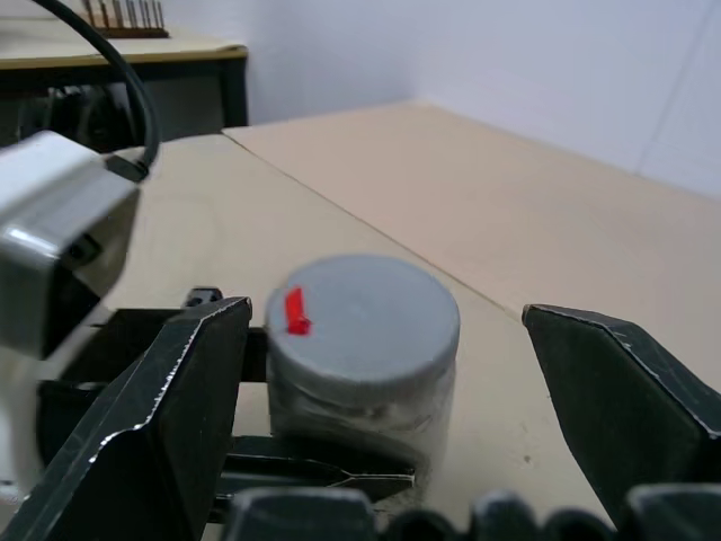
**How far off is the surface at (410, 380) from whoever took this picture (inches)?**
The camera is 4.2in from the surface at (410, 380).

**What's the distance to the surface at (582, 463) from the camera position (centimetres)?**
Roughly 8.1cm from the viewpoint.

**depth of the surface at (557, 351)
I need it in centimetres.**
8.9cm or so.

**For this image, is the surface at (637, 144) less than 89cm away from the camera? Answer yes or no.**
Yes

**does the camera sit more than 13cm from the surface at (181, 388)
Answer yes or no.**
No

